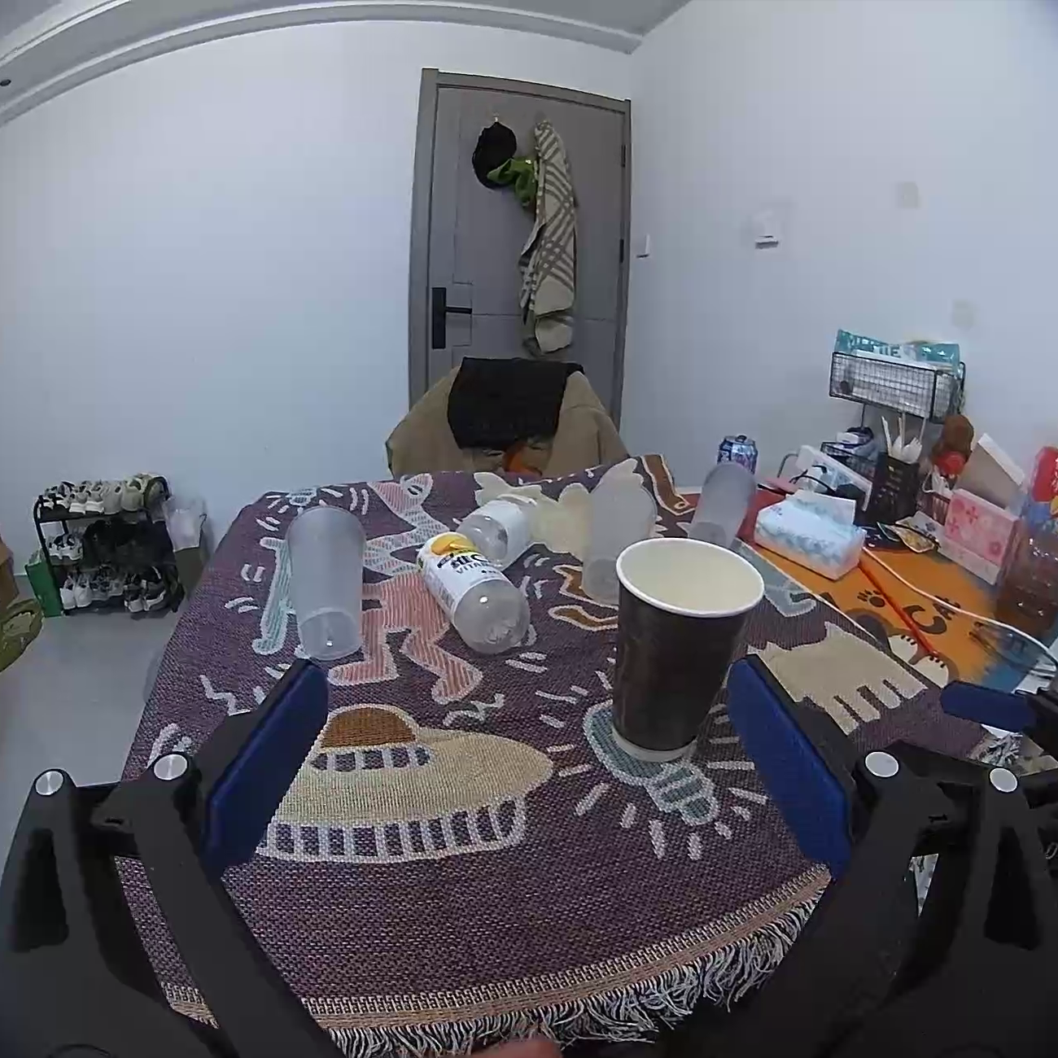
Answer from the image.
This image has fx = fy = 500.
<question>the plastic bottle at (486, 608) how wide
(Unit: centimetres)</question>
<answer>5.6 centimetres</answer>
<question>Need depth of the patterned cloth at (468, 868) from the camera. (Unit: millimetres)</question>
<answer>226 millimetres</answer>
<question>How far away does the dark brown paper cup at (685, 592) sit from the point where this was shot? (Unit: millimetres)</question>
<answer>278 millimetres</answer>
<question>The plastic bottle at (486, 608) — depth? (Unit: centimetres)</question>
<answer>39.9 centimetres</answer>
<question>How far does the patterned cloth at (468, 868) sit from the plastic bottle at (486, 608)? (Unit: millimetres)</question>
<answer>211 millimetres</answer>
